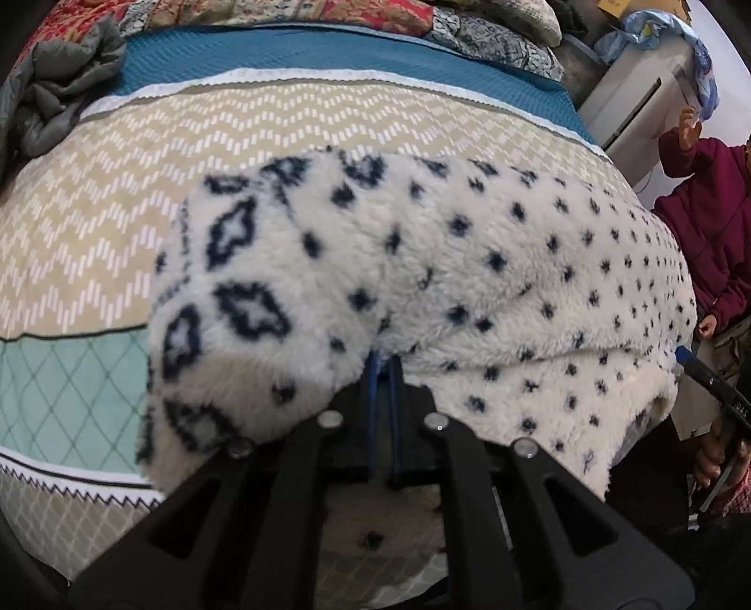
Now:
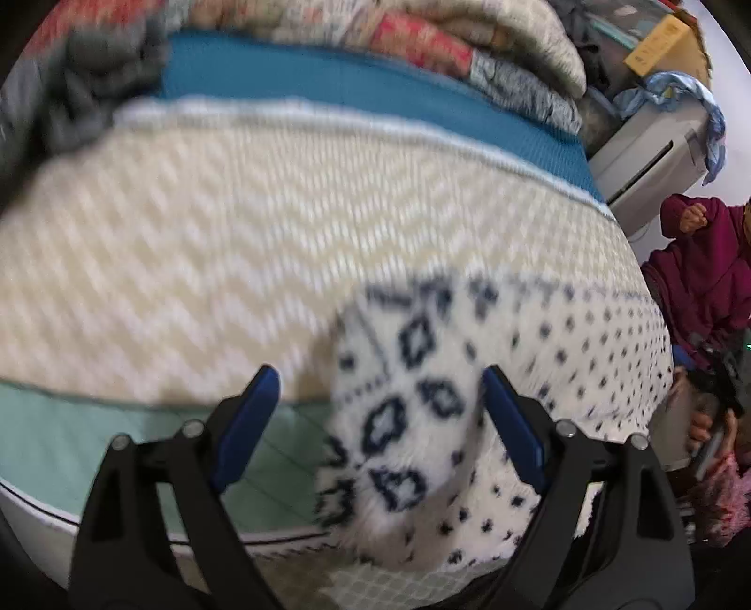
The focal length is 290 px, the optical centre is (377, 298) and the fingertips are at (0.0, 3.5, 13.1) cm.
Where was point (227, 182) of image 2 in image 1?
[164, 138]
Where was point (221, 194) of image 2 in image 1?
[157, 148]
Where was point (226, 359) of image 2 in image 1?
[130, 281]
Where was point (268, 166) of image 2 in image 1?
[202, 118]
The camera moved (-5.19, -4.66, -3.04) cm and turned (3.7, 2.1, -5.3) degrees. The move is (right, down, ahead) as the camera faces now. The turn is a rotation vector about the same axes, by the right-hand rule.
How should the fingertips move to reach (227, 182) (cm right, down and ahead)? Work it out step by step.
Match in image 1: (164, 138)
Lens distortion: too large to triangulate
Depth ≈ 20.7 cm
Right of the camera ≈ -12.7 cm
Down from the camera ≈ -9.8 cm
Offset = (right, down, depth) - fingertips = (-12.7, -9.8, 20.7) - (0.0, 3.5, 13.1) = (-12.7, -13.3, 7.6) cm
Is that point where the fingertips would close? no
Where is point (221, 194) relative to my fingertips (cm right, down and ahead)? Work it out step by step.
Match in image 1: (157, 148)
Lens distortion: too large to triangulate
Depth ≈ 19.9 cm
Right of the camera ≈ -12.6 cm
Down from the camera ≈ -8.4 cm
Offset = (right, down, depth) - fingertips = (-12.6, -8.4, 19.9) - (0.0, 3.5, 13.1) = (-12.6, -11.9, 6.8) cm
Is that point where the fingertips would close? no
